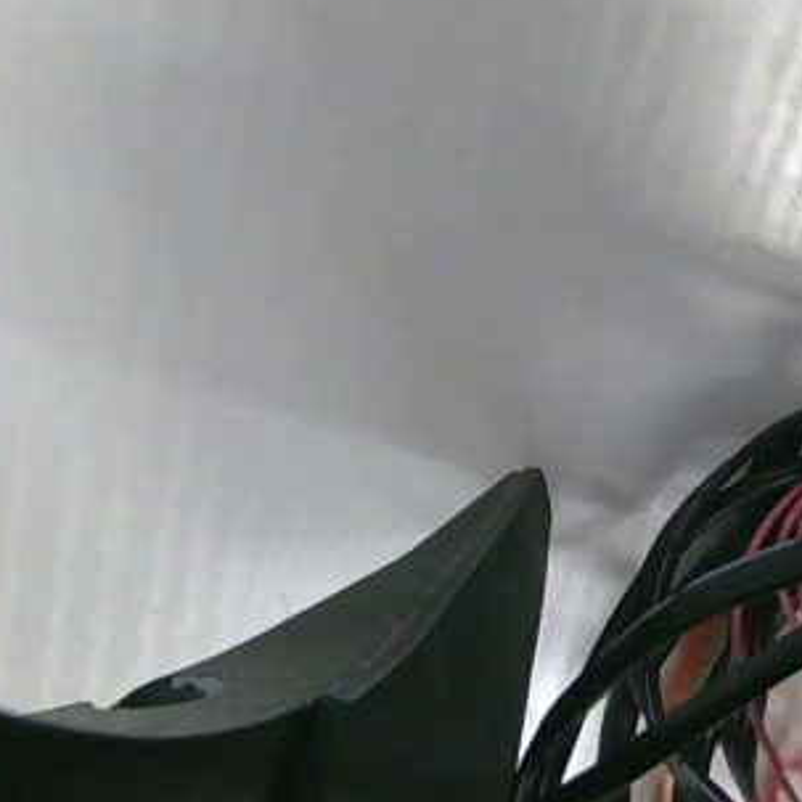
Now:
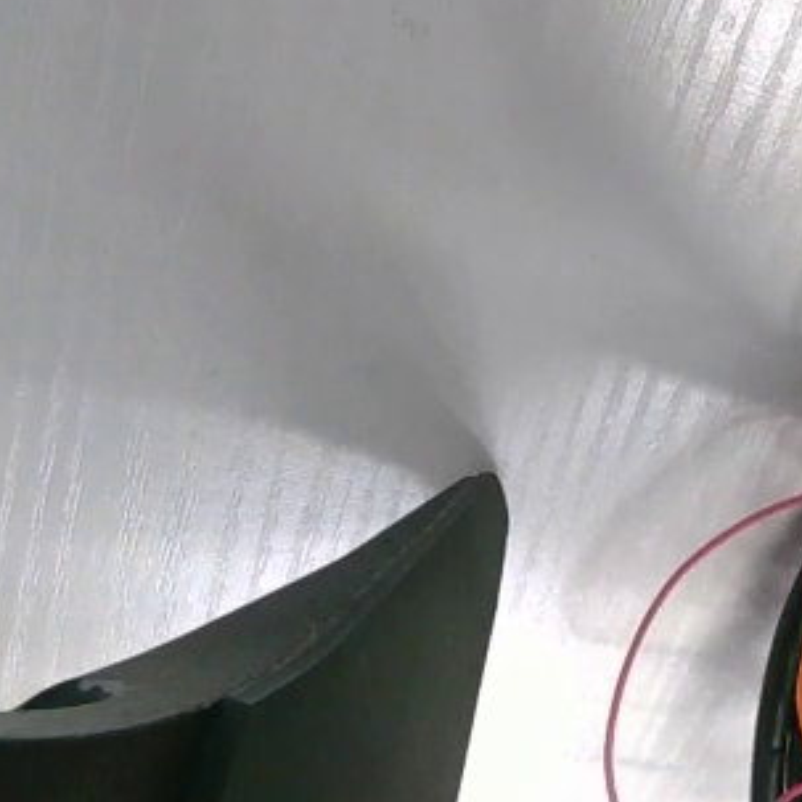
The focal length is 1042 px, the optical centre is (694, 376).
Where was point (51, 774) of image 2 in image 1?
on the gripper
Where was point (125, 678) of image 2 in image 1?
on the gripper
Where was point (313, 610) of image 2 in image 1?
on the gripper
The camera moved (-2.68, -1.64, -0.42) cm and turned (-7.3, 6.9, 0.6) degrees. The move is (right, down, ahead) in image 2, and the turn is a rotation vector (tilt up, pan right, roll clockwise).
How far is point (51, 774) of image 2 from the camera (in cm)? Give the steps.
Same point in image 1: it moves with the camera, so can't triangulate
Estimated depth ≈ 4.7 cm
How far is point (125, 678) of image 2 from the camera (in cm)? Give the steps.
Same point in image 1: it moves with the camera, so can't triangulate
Estimated depth ≈ 7.7 cm
